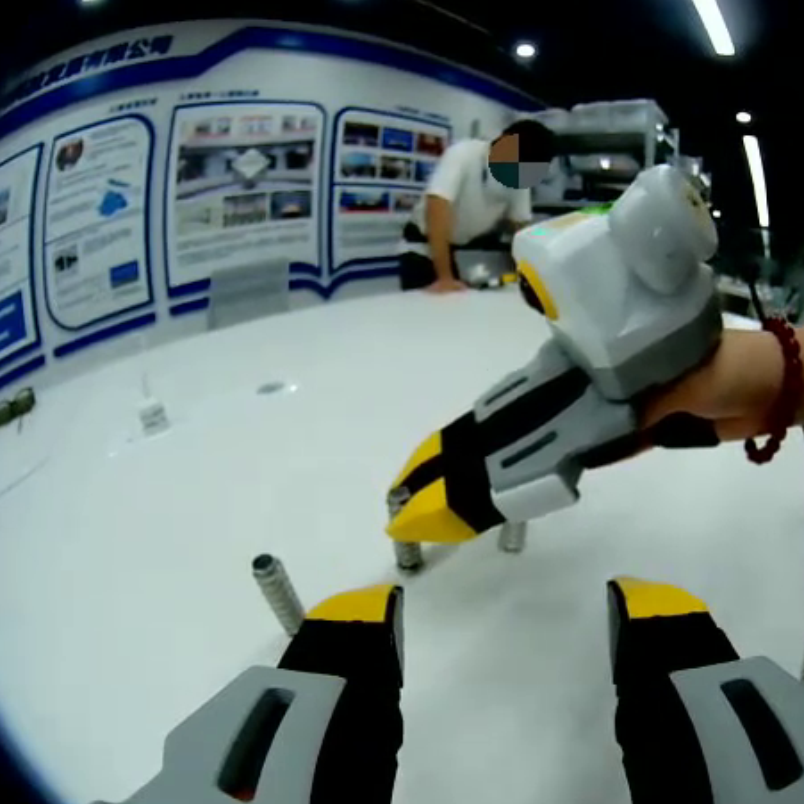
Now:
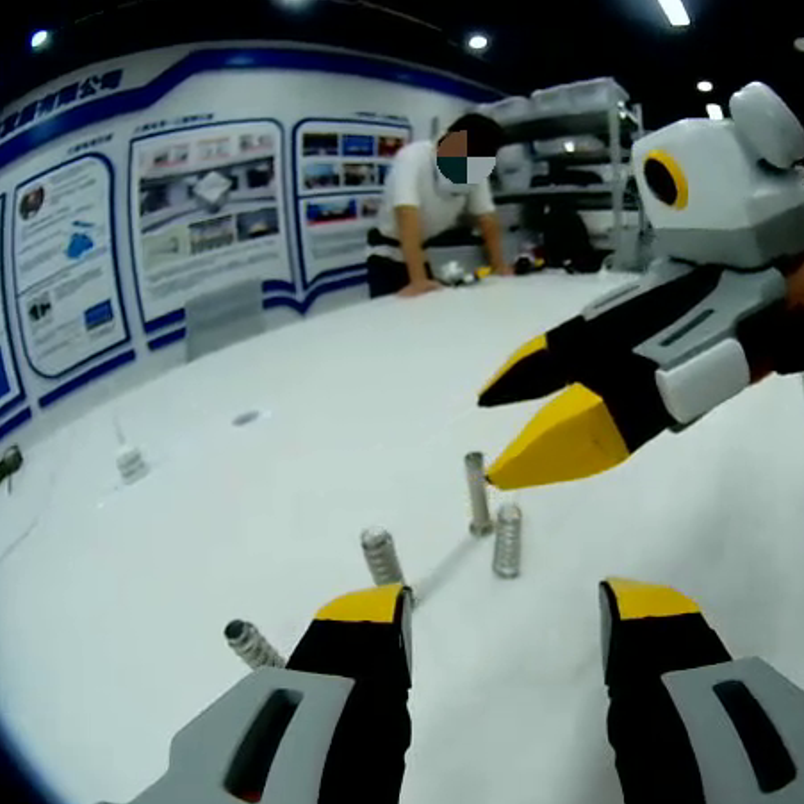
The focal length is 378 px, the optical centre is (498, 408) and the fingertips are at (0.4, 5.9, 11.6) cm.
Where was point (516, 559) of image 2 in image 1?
[522, 536]
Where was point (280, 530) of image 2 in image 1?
[300, 490]
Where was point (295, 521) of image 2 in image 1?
[315, 483]
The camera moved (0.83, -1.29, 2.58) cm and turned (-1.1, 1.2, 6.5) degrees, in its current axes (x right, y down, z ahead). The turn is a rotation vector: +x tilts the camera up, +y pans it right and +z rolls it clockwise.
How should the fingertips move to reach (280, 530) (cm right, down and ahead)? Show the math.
In image 1: (300, 490)
Lens distortion: too large to triangulate
Depth ~ 23.7 cm
Right of the camera ~ -16.1 cm
Down from the camera ~ 9.0 cm
Offset = (right, down, depth) - fingertips = (-16.1, 9.0, 23.7) - (0.4, 5.9, 11.6) = (-16.5, 3.1, 12.1) cm
If I closed now, would that point be between the fingertips? no
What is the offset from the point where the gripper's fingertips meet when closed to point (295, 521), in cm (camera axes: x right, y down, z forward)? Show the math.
In image 1: (315, 483)
Lens distortion: too large to triangulate
Depth ~ 24.8 cm
Right of the camera ~ -15.4 cm
Down from the camera ~ 8.5 cm
Offset = (right, down, depth) - fingertips = (-15.4, 8.5, 24.8) - (0.4, 5.9, 11.6) = (-15.8, 2.6, 13.2) cm
If I closed now, would that point be between the fingertips? no
